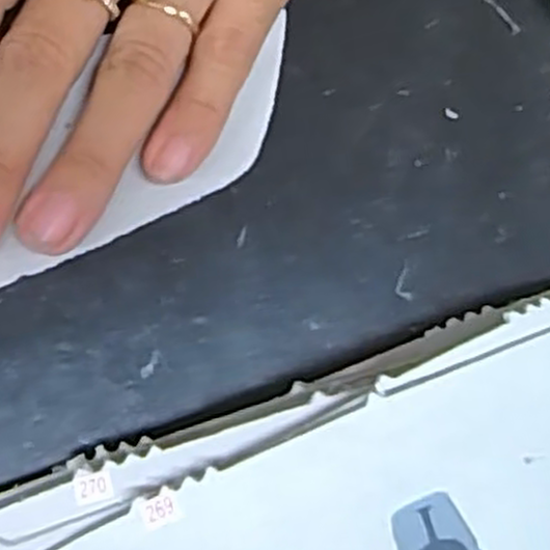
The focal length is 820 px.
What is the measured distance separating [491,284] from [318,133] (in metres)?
0.06

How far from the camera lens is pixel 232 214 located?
199mm

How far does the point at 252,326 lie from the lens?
0.20 metres

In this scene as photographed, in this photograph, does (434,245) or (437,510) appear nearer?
(437,510)

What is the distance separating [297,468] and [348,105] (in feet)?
0.31

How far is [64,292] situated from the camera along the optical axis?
0.621 ft

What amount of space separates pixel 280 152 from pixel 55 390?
0.08 meters

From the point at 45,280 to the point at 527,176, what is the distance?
12.4 centimetres

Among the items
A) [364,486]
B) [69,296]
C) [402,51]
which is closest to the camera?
[364,486]

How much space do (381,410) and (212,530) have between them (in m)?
0.04

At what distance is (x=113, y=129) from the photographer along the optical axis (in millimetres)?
182

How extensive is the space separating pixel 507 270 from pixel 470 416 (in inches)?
2.00

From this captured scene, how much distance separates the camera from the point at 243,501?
0.16 m

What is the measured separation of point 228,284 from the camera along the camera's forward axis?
19.7cm

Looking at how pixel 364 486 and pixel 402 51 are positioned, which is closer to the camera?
pixel 364 486

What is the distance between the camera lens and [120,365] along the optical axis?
19.0 cm

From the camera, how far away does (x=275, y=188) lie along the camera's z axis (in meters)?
0.20

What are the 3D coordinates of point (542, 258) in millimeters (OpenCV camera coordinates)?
(66, -5, 211)

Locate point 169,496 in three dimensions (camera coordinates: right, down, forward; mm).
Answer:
(-21, 43, 164)

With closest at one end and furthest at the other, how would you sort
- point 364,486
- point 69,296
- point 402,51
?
1. point 364,486
2. point 69,296
3. point 402,51

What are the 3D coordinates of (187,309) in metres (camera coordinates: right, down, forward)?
(-0.021, 0.008, 0.195)

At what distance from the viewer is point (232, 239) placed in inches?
7.83

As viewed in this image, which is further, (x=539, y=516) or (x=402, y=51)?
(x=402, y=51)
